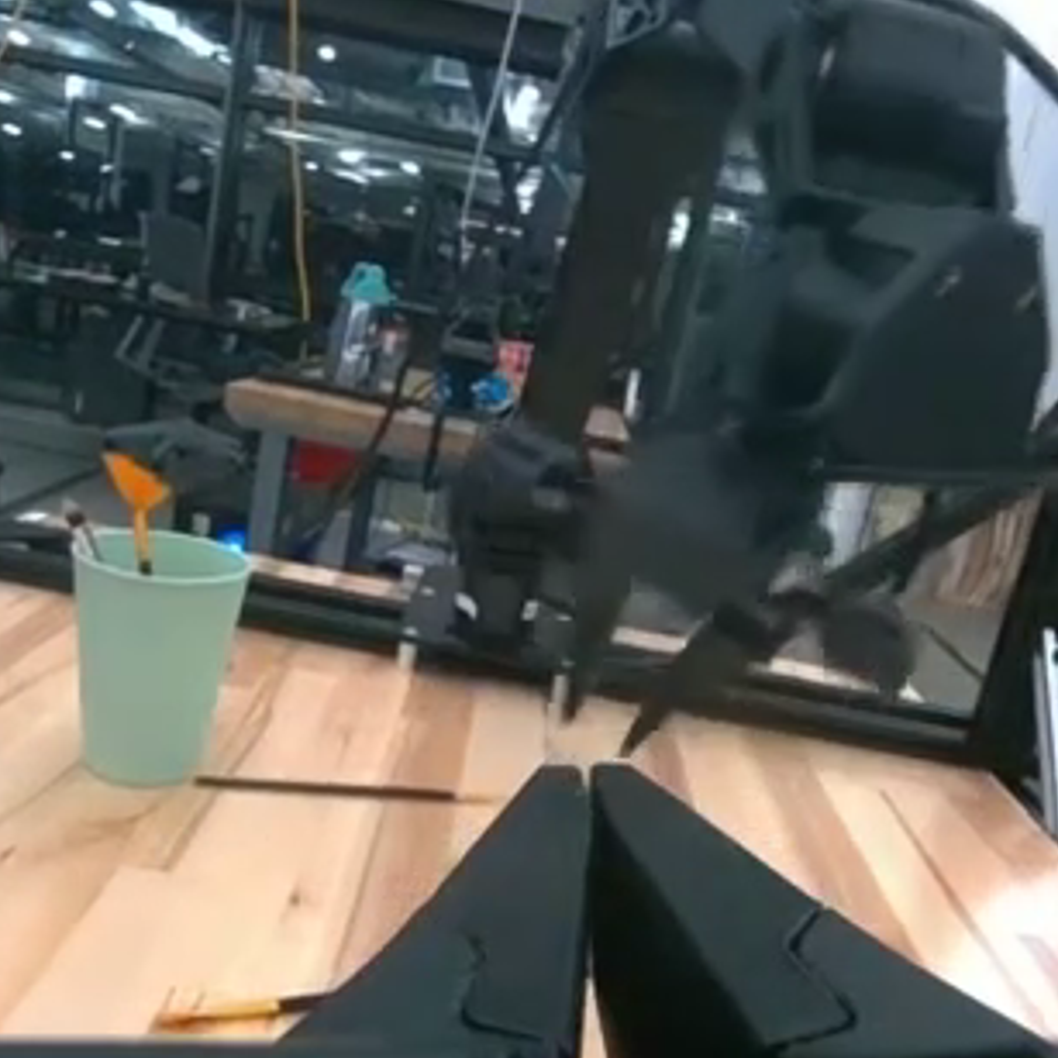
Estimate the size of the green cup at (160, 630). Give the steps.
True size ≈ 12.3 cm
Edges: (160, 532), (160, 784)
Apparent size = 784 - 532 = 252 px
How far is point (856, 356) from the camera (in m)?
0.301
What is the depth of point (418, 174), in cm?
405.6
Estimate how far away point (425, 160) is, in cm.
404.6
